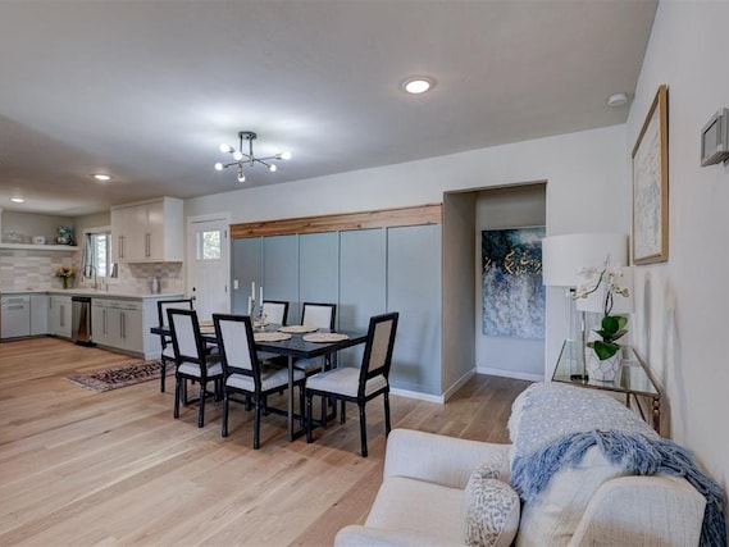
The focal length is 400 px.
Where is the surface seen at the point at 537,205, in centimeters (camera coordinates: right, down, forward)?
(194, -77, 457)

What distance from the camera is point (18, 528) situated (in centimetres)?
184

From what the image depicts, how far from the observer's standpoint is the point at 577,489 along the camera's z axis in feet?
3.13

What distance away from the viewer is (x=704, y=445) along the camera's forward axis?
1.11 metres

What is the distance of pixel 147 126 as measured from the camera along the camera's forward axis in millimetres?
2901

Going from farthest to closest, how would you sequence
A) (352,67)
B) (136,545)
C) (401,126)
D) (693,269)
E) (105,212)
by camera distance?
1. (105,212)
2. (401,126)
3. (352,67)
4. (136,545)
5. (693,269)

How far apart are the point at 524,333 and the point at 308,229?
9.04 ft

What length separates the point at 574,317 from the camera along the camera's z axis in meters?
3.23

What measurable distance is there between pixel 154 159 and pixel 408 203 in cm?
251

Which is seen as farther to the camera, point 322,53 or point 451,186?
point 451,186

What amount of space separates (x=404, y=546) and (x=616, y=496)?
18.8 inches

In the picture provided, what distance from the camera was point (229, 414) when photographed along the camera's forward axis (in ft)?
11.2

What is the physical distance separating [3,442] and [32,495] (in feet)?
3.19

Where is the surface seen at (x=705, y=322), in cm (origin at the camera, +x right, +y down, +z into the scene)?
(92, 13, 112)

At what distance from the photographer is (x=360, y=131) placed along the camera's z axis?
312cm

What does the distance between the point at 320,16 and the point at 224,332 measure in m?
2.11

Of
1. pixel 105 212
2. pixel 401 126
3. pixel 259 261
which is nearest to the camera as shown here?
pixel 401 126

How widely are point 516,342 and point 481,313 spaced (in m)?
0.52

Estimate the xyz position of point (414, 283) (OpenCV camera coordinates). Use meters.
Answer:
(0.49, 0.10, 3.95)

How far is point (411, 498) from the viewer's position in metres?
1.38

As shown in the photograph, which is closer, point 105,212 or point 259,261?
point 259,261

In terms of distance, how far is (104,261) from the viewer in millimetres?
7379

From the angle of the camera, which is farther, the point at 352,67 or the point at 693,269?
the point at 352,67
